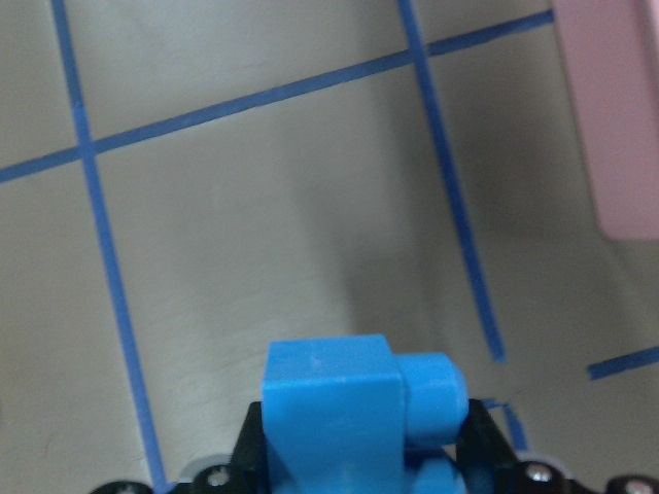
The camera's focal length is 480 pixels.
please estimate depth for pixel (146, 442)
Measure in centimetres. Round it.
The depth is 33 centimetres.
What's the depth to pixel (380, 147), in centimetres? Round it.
Its depth is about 34 centimetres.
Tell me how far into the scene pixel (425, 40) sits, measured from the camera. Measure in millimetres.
342 millimetres.
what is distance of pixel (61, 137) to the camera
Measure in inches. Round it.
I'd say 14 inches.
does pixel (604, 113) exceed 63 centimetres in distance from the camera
no
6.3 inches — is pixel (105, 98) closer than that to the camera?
no
